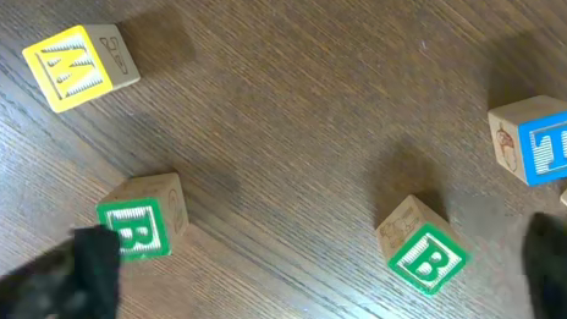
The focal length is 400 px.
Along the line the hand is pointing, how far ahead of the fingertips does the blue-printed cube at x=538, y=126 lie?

8.2 centimetres

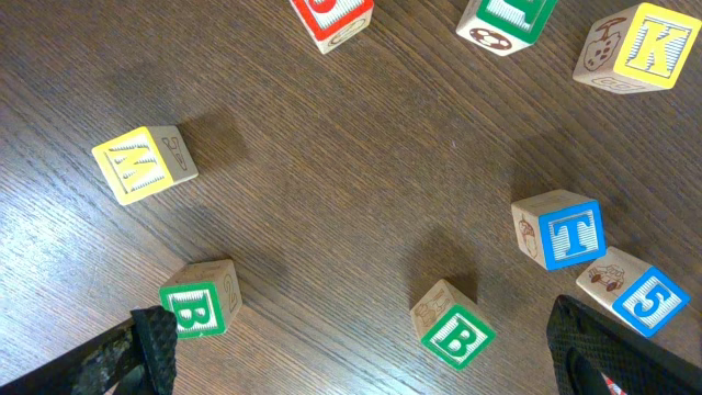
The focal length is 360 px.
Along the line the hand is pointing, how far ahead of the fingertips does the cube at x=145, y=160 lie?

8.7 centimetres

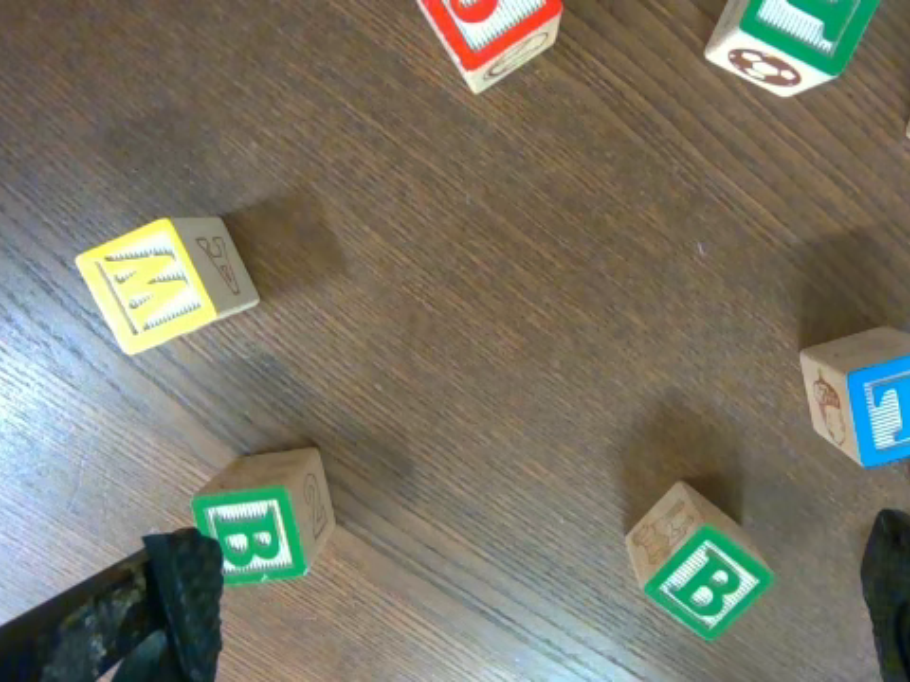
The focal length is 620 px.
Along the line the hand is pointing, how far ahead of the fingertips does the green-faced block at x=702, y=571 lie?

6.6 centimetres

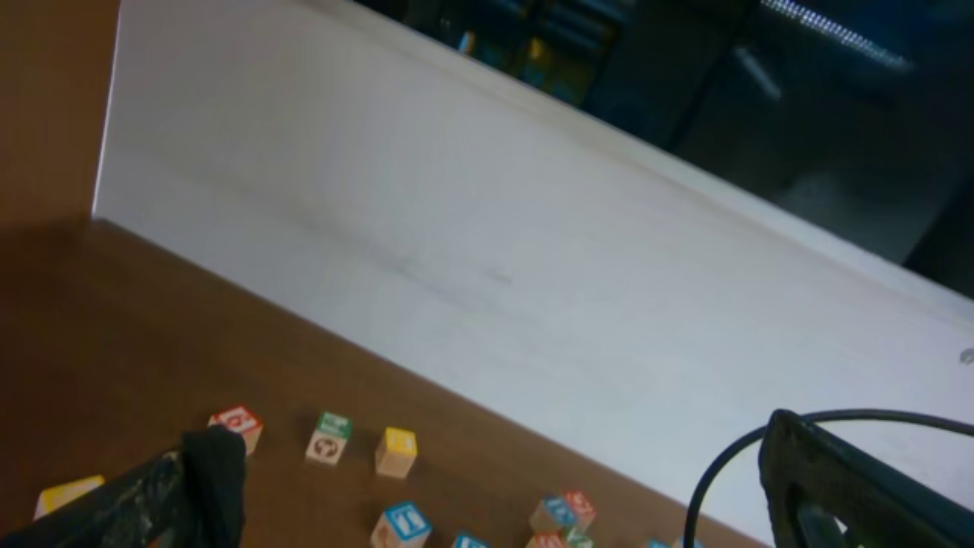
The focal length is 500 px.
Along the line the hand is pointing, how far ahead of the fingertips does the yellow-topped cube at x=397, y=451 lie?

27.3 centimetres

